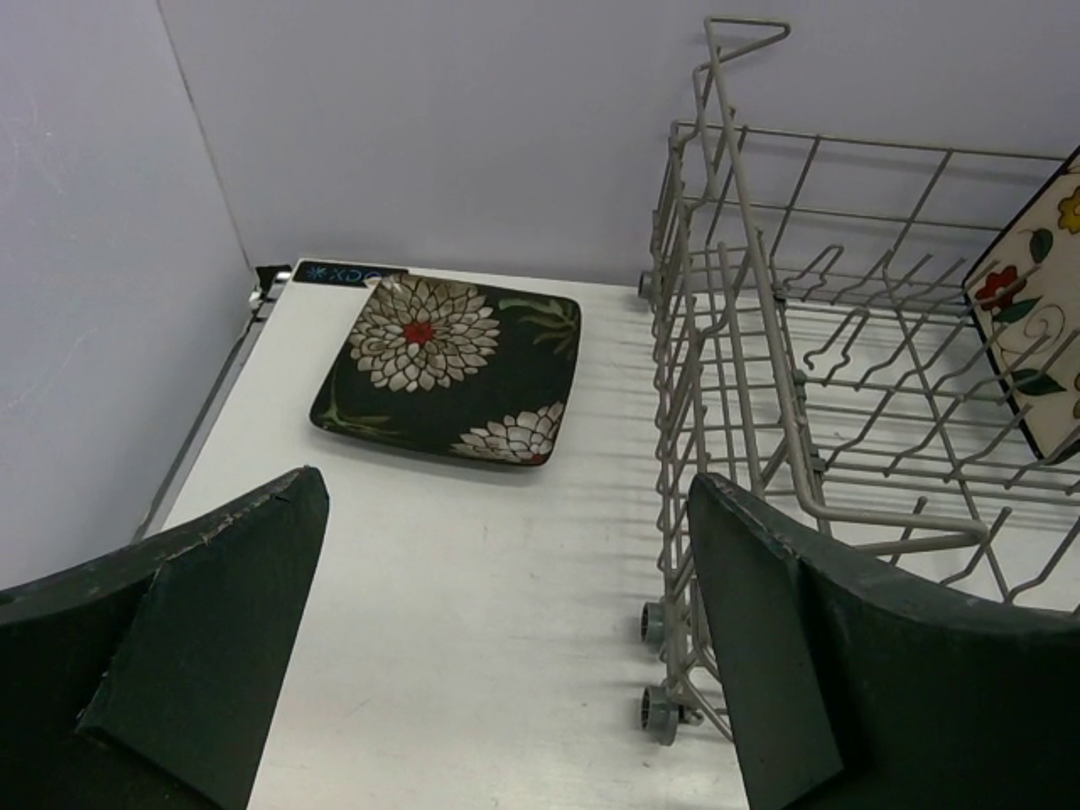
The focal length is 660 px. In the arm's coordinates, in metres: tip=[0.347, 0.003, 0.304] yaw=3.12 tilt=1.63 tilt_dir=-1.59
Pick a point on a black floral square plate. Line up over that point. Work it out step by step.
Black floral square plate: at (448, 367)
Where the gripper would land: (487, 801)
Error right in the picture ≈ -0.047 m
Error up in the picture ≈ 0.323 m
Picture right, in the arm's axes = (cos(yaw), sin(yaw)) = (cos(3.12), sin(3.12)) = (-1.000, 0.022)
Picture up, in the arm's axes = (-sin(yaw), cos(yaw)) = (-0.022, -1.000)
Move = error right * picture right + error up * picture up = -0.047 * (-1.000, 0.022) + 0.323 * (-0.022, -1.000) = (0.040, -0.324) m
Target = tip + move = (0.347, 0.003) + (0.040, -0.324) = (0.387, -0.321) m
Distance to move = sqrt(0.040^2 + (-0.324)^2) = 0.326 m
Lined up to begin with (within 0.02 m)? 0.326 >= 0.02, so no
